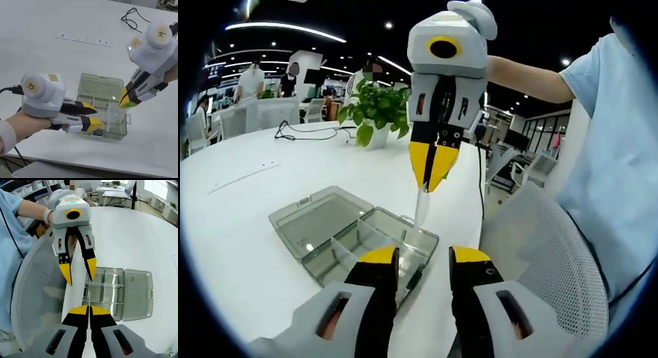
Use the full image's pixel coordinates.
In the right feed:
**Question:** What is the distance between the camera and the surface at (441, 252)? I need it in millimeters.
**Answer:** 253

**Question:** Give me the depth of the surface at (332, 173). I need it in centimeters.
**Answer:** 39

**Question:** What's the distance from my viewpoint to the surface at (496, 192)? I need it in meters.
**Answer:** 2.62

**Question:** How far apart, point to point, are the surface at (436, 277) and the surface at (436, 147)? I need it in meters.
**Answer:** 0.19

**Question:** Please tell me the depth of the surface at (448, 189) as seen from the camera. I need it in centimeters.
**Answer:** 50

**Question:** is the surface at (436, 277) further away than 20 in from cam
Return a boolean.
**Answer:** False

